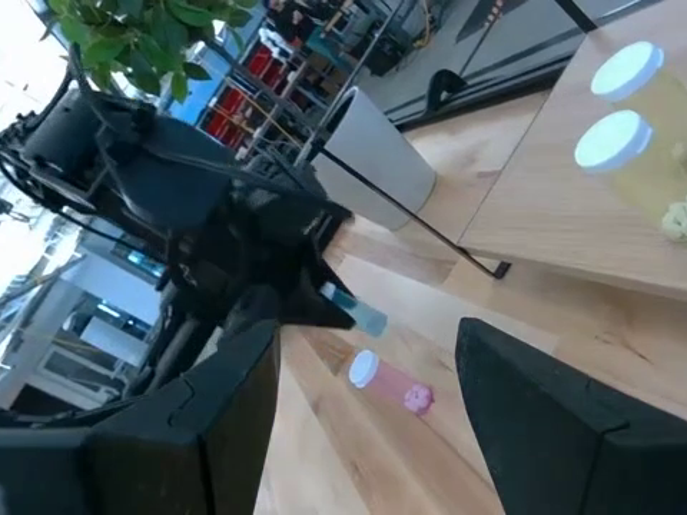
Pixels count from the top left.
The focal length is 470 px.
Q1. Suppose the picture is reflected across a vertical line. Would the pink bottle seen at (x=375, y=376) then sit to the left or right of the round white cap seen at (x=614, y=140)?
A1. right

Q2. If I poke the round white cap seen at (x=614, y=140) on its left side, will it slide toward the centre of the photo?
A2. no

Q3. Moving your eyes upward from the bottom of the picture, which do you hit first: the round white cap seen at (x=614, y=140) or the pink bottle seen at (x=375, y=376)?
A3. the pink bottle

